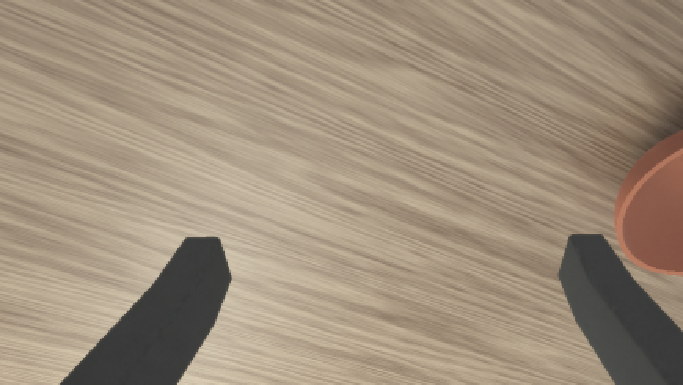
[request] Going 5 centimeters along the direction the fingers point: short of the surface at (393, 285) still?
[reply] Yes
[request] How far left or right of the fingertips is the surface at (393, 285)? I need it in centimetres. Count right as positive.
[reply] -0.3
